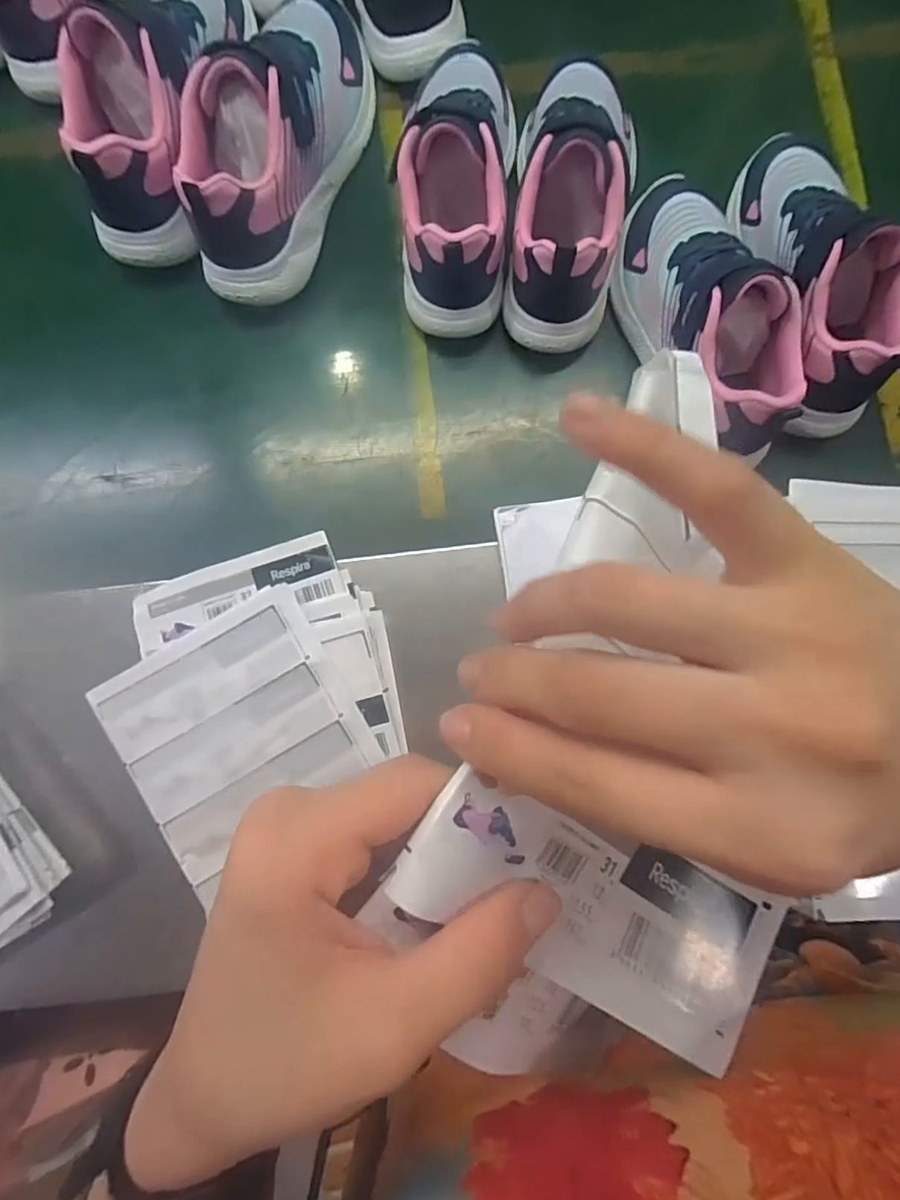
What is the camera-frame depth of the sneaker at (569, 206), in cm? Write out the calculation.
Edges: (588, 58), (558, 354)
True size across the view ≈ 21.2 cm
Size in the image = sqrt((588 - 558)^2 + (354 - 58)^2) = 298 px
Focal length ≈ 590 px
Depth = focal length * true size / size in the image = 590 * 21.2 / 298 = 42.0 cm
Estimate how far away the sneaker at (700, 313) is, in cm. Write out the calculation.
Edges: (623, 226), (801, 404)
True size across the view ≈ 16.9 cm
Size in the image = sqrt((801 - 623)^2 + (404 - 226)^2) = 252 px
Depth = focal length * true size / size in the image = 590 * 16.9 / 252 = 39.6 cm
